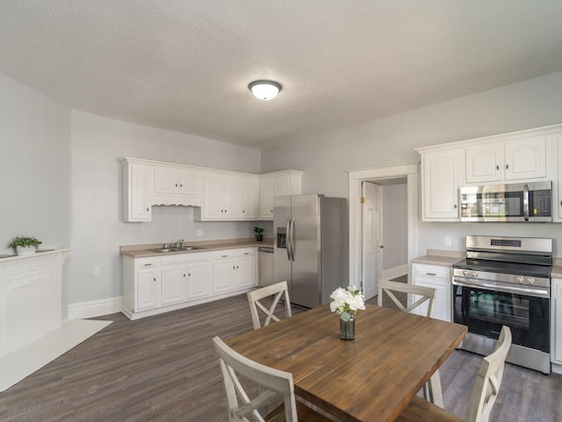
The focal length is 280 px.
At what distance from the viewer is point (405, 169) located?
13.5 feet

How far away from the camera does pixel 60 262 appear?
3.69 metres

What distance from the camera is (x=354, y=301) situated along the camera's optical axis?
157 cm

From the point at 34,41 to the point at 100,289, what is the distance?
3245mm

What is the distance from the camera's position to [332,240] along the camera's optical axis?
15.1ft

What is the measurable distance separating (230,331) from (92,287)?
2.25m

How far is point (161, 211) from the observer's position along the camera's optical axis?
4.86 m

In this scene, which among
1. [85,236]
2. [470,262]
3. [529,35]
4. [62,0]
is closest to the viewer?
[62,0]

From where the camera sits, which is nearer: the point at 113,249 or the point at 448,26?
the point at 448,26

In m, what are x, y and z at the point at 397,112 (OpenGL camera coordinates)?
(1.68, 1.43, -4.13)

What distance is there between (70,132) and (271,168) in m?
3.53

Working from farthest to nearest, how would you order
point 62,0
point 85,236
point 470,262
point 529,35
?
point 85,236 > point 470,262 > point 529,35 > point 62,0

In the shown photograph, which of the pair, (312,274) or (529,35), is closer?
(529,35)

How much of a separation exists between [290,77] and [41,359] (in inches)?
154

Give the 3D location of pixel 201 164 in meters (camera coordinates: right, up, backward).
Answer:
(-1.52, 0.89, -5.43)

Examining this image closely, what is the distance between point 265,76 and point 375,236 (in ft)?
11.2

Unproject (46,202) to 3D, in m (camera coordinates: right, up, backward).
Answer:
(-3.01, 0.11, -3.62)

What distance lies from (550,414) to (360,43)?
3268 millimetres

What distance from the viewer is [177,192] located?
473 cm

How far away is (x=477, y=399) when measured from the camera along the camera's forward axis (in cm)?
106

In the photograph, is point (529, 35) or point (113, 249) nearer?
point (529, 35)

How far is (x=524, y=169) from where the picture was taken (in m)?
2.99

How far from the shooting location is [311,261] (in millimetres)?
4448
